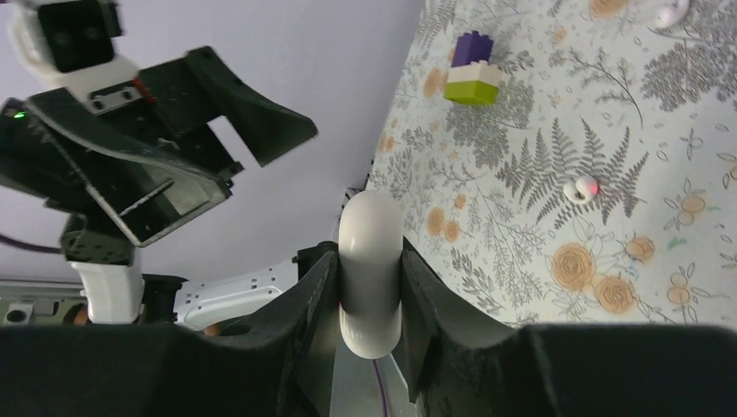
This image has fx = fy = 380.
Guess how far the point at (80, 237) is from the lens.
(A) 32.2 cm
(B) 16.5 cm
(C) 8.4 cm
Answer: A
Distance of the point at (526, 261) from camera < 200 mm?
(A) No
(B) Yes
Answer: A
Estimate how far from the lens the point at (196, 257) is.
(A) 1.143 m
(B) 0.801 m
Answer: B
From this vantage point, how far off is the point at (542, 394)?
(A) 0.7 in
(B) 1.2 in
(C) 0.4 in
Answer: B
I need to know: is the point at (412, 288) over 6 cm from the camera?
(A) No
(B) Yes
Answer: B
